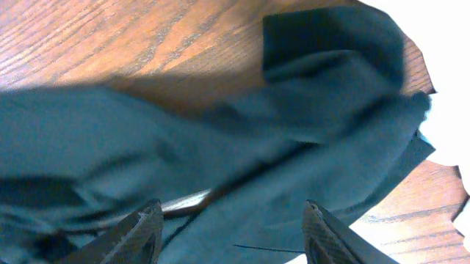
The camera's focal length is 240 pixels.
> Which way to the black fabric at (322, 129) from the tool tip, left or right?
right
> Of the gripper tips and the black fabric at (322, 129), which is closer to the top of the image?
the black fabric at (322, 129)
